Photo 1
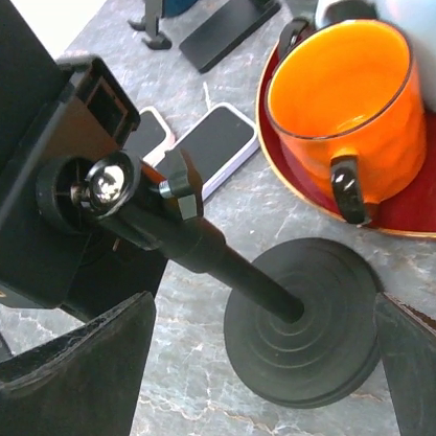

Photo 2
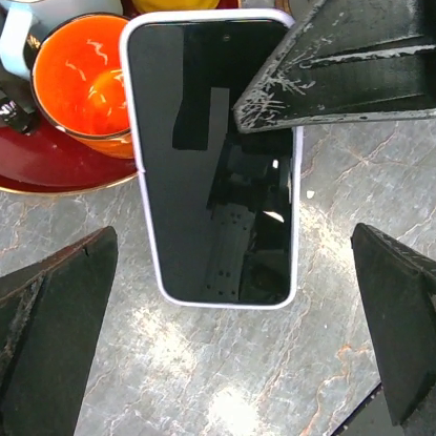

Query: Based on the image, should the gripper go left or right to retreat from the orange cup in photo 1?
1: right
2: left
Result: 2: left
